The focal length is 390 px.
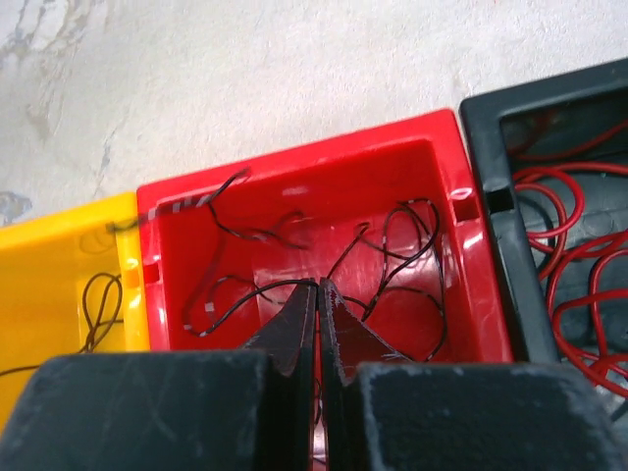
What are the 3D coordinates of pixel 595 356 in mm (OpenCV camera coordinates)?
(116, 49, 162)

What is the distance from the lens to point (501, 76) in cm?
19.6

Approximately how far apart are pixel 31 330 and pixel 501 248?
23.5 cm

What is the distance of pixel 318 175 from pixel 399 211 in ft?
0.23

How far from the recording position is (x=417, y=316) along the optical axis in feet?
0.61

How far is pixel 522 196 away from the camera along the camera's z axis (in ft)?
0.59

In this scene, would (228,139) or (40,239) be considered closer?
(40,239)

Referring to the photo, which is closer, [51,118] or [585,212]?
[585,212]

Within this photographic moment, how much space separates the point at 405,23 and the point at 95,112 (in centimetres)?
20.9

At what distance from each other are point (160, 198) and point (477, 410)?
13.8 cm

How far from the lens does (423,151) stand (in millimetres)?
128

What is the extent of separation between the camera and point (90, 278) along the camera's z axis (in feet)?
0.76

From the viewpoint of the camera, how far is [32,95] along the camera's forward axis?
10.91 inches

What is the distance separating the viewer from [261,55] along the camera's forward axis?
233 mm

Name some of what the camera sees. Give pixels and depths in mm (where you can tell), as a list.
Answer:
- black bin (492, 128): 117 mm
- black striped cable (238, 304)
- red bin (295, 162): 133 mm

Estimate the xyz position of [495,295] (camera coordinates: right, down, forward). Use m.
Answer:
(0.051, 0.016, 0.112)

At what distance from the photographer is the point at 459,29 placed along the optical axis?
204 mm

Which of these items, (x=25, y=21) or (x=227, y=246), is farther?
(x=25, y=21)
